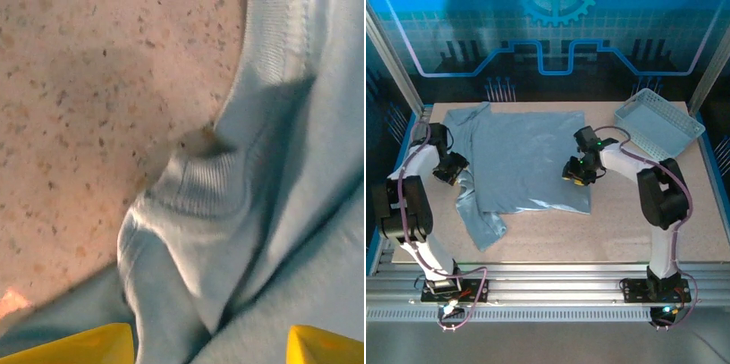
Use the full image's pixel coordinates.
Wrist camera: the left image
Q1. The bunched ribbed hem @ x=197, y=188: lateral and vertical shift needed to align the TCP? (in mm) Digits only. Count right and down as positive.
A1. -5, -23

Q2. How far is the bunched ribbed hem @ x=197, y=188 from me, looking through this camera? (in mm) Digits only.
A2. 128

